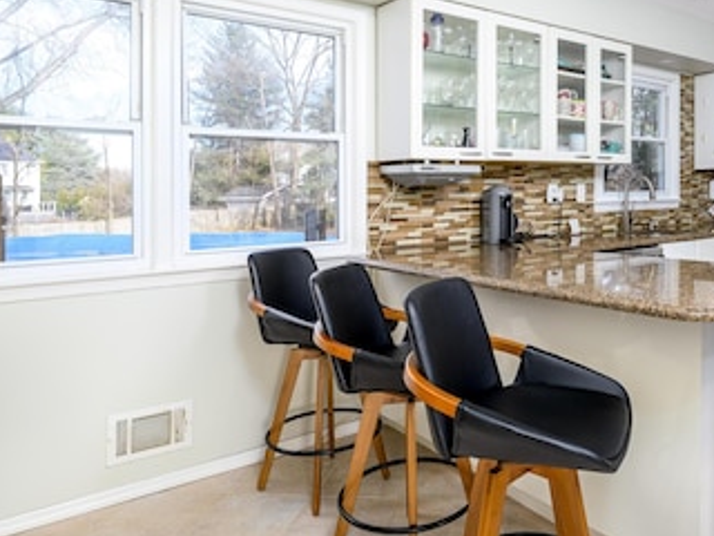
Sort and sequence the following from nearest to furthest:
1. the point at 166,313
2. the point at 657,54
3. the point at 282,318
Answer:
the point at 282,318, the point at 166,313, the point at 657,54

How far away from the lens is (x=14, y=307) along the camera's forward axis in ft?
8.50

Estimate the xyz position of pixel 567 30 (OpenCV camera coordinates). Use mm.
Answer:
(1210, -1365, 3480)

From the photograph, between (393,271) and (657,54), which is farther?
(657,54)

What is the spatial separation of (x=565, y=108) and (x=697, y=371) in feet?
7.52

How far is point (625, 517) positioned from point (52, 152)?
2.43 m

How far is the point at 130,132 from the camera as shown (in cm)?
279

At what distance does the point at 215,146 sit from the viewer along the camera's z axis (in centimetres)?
299

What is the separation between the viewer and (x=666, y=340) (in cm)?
171

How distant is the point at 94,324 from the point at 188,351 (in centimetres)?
37

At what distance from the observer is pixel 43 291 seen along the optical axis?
263cm

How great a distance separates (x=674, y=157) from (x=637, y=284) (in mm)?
3481

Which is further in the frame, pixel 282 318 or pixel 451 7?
pixel 451 7

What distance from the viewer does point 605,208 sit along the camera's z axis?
4.30 m

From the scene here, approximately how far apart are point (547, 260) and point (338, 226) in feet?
3.68

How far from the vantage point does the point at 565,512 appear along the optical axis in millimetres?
1413

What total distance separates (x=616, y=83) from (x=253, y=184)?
2.33 m

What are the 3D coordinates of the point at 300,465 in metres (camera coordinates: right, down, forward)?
(-0.22, 0.86, 2.98)

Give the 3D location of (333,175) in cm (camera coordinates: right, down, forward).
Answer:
(-9, -47, 328)

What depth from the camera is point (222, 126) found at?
2.99m

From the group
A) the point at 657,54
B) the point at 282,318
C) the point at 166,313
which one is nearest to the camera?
the point at 282,318

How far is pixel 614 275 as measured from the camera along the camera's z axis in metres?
1.98

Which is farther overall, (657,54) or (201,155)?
(657,54)
